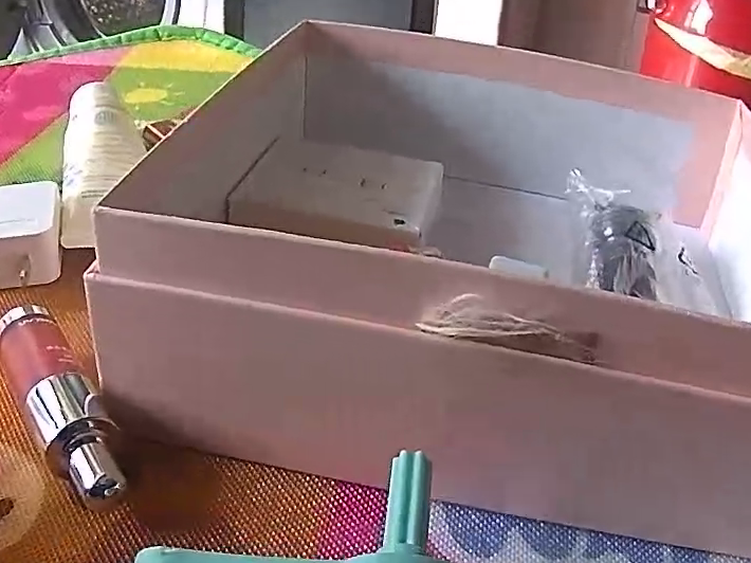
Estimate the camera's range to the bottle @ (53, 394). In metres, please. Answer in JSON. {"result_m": 0.195}
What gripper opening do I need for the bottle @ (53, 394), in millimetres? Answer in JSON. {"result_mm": 19}
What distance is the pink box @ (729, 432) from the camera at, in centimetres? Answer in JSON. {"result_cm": 15.9}
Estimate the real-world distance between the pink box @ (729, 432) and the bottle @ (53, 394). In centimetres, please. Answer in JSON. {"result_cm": 16.4}
